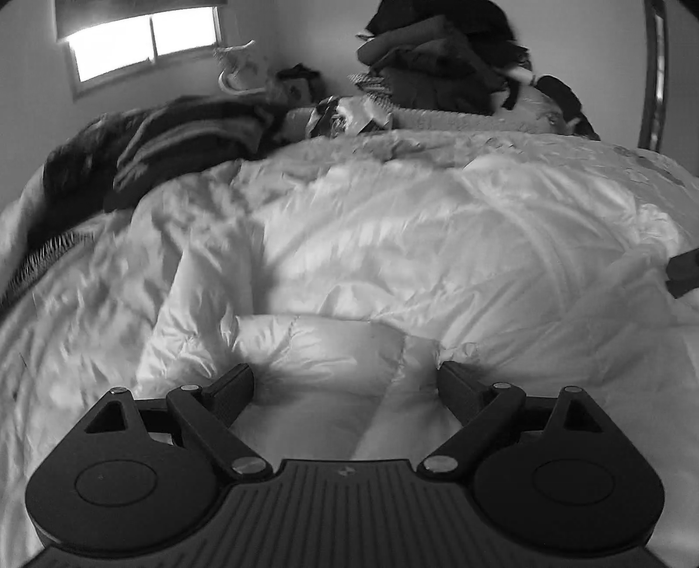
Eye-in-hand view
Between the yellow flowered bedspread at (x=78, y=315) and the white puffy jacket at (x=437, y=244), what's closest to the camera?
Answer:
The white puffy jacket
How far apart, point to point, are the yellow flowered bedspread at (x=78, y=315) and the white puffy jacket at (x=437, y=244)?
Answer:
12.3 inches
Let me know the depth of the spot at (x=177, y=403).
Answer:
3.2 inches
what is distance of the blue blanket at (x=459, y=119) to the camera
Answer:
23.7 inches
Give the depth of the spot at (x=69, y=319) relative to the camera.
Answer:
9.6 inches
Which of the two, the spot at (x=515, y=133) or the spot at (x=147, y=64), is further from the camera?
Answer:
The spot at (x=147, y=64)
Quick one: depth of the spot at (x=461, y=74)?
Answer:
43.2 inches
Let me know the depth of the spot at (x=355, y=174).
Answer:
8.6 inches
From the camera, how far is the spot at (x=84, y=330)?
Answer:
8.5 inches
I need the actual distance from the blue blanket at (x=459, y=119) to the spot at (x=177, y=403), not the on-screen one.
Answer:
28.2 inches
